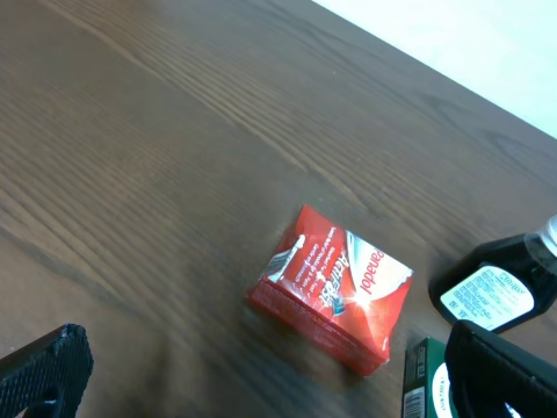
1. Quick check: width of the red box at pixel (332,286) (centimetres)?
roughly 8.0 cm
2. I'd like the distance from the camera to the bottle at pixel (500,288). Use centimetres.
About 23.1 cm.
3. What depth does the camera see the red box at pixel (332,286) at (centimetres)?
Its depth is about 21.9 cm.
